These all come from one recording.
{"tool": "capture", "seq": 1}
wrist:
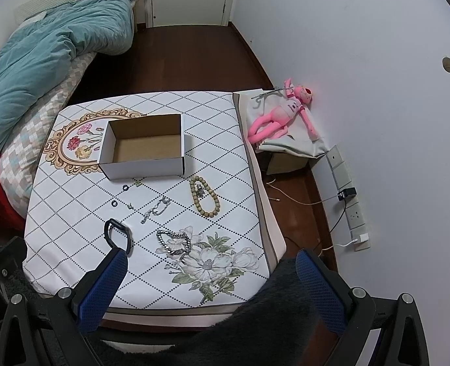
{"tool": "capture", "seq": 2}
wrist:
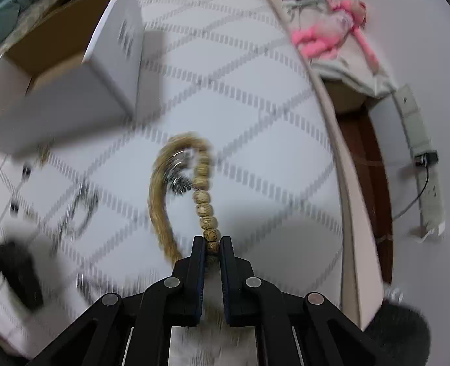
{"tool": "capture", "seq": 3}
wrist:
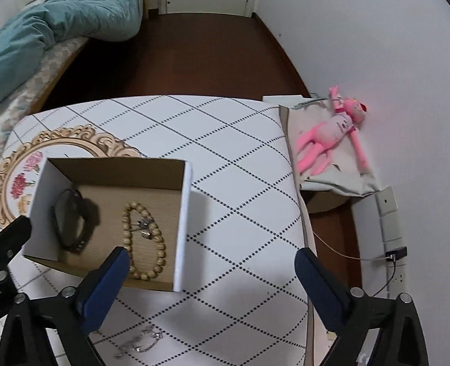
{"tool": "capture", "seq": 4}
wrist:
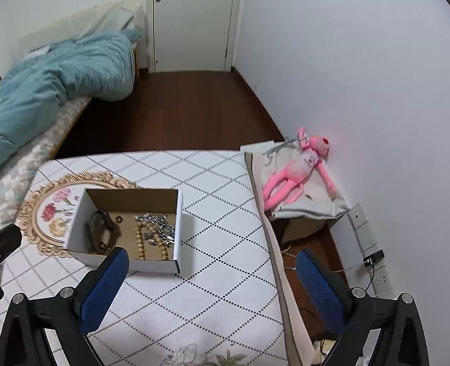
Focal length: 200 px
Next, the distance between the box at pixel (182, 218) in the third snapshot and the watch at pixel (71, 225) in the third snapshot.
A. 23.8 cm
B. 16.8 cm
B. 16.8 cm
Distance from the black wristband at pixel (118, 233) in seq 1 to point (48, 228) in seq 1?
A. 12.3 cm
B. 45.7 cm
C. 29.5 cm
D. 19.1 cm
D. 19.1 cm
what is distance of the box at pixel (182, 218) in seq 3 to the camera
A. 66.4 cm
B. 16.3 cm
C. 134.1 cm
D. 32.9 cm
B. 16.3 cm
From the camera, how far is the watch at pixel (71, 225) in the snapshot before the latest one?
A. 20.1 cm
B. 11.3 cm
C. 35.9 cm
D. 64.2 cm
A. 20.1 cm
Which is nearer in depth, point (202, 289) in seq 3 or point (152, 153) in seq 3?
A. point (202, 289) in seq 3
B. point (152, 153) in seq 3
A. point (202, 289) in seq 3
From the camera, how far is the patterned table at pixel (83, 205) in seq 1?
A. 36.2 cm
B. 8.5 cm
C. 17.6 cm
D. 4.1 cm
A. 36.2 cm
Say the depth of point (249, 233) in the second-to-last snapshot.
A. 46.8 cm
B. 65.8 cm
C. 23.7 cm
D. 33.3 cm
C. 23.7 cm
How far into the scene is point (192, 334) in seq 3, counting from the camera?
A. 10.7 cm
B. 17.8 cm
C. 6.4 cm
B. 17.8 cm
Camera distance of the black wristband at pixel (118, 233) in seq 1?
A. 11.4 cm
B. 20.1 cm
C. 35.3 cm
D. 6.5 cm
C. 35.3 cm
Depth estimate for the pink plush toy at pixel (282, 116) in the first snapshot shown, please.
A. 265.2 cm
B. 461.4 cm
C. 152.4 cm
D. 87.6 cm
D. 87.6 cm
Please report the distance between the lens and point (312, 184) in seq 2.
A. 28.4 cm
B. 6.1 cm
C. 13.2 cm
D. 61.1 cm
C. 13.2 cm
